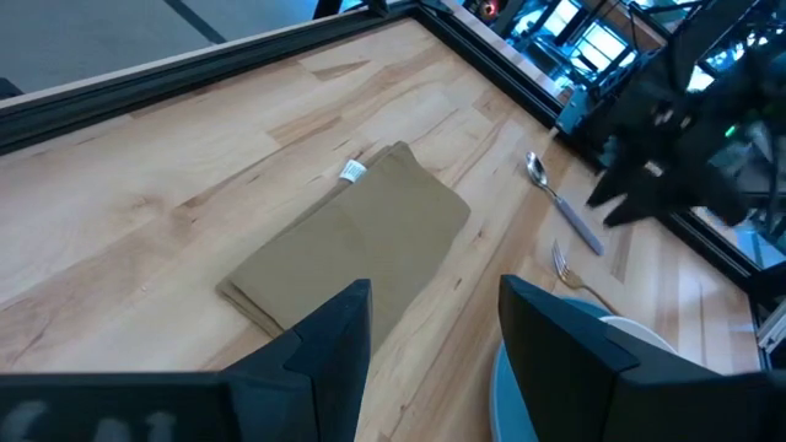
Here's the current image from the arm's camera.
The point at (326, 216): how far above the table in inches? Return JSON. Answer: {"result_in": 0.7}
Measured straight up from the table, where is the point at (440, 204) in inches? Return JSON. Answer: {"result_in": 0.6}
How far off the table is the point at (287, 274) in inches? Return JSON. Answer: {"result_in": 0.6}
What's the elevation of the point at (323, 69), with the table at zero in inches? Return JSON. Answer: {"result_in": 0.0}
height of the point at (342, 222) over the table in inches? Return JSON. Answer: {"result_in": 0.6}
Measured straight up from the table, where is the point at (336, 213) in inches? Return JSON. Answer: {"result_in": 0.7}
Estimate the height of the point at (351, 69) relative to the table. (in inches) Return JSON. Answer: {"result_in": 0.0}
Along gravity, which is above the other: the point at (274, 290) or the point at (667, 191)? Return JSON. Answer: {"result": "point at (667, 191)"}
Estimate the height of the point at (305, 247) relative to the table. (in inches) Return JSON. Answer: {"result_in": 0.6}
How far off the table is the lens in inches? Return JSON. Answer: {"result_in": 11.0}
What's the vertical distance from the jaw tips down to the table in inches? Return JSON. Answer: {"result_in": 7.7}
